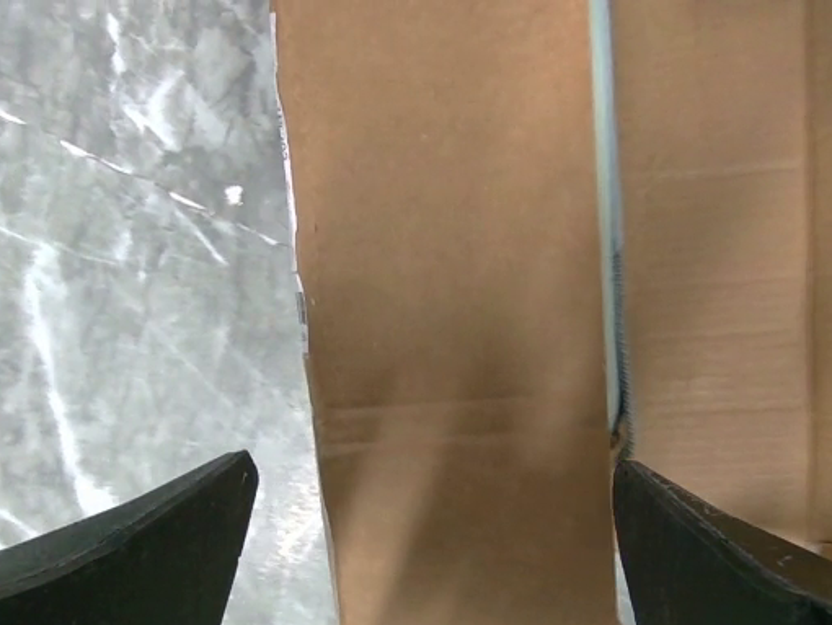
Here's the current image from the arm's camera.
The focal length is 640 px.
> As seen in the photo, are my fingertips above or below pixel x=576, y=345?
below
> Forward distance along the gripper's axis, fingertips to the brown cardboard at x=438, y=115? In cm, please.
5.0
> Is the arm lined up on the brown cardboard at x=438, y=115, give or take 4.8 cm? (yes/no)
no
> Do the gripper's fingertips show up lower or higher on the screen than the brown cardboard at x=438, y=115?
lower
